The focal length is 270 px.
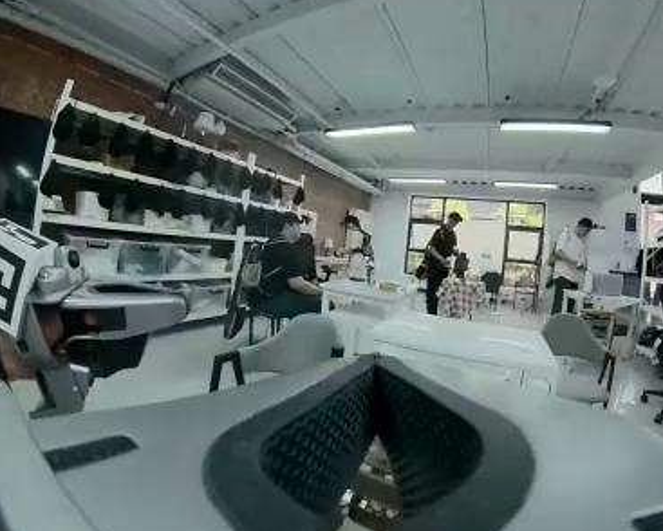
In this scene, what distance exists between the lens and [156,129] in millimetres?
2408

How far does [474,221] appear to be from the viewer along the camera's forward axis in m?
5.071

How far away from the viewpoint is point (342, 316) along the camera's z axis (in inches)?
82.80

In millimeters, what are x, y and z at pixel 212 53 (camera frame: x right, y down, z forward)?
(-1303, -2084, 2236)

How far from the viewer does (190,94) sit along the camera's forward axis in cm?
291.7

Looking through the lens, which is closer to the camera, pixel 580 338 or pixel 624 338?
pixel 580 338

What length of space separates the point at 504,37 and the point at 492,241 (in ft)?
13.679

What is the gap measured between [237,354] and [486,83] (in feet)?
10.694

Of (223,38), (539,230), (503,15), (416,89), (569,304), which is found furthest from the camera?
(539,230)

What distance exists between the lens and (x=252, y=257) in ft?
7.996

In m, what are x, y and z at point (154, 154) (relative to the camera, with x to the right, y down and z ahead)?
(-1.758, -1.013, 2.357)

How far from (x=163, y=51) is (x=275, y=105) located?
5.137ft

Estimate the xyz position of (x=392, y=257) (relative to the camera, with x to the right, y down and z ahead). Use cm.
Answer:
(132.1, -16.4, 581.3)

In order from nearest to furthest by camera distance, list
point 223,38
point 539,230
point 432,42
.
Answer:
1. point 432,42
2. point 223,38
3. point 539,230

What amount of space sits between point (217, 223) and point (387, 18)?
8.975 feet

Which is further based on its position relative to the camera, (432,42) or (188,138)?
(188,138)

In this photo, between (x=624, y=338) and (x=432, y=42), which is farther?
(x=624, y=338)

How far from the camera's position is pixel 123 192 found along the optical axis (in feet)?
7.107

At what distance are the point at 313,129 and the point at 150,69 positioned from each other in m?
2.375

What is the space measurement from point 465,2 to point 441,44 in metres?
0.545

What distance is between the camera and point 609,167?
9.618 ft

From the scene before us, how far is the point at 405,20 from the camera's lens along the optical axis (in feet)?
5.421

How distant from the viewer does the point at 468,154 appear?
4.319 metres
